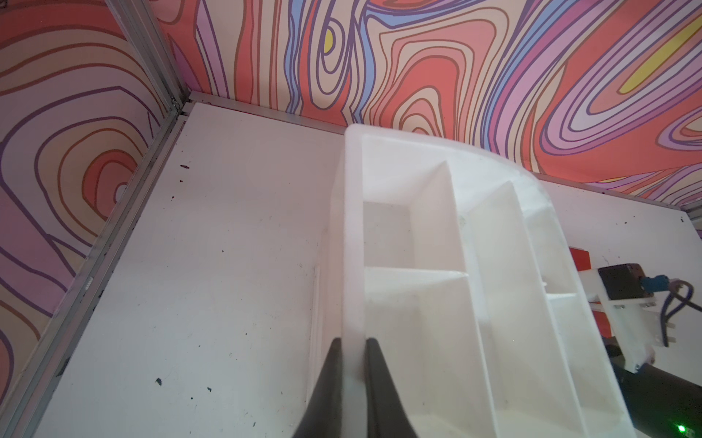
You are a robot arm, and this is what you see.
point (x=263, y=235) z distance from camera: 36.3 cm
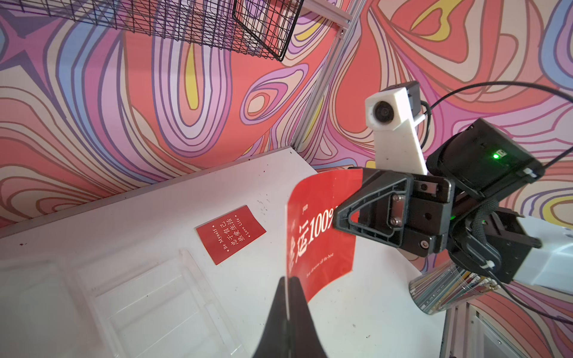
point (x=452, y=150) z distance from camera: 22.8 cm
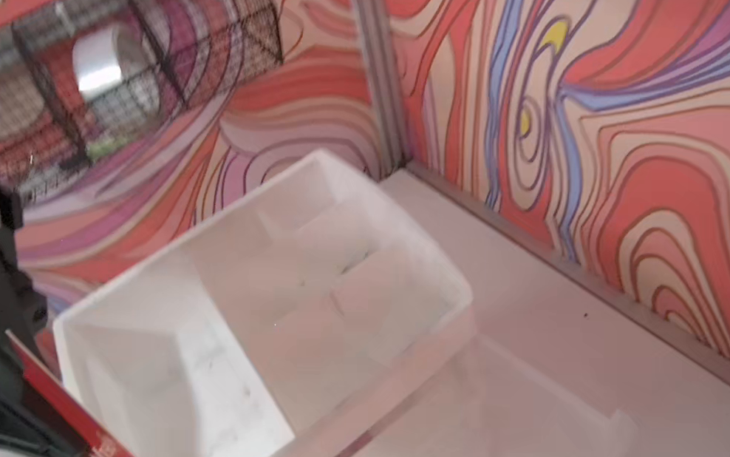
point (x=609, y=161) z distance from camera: 54.2 cm
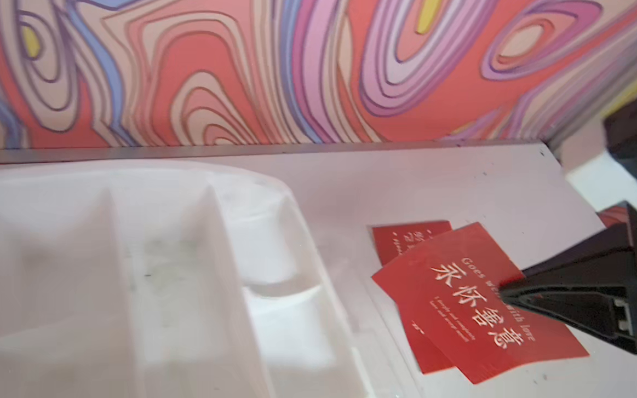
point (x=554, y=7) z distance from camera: 60.0 cm
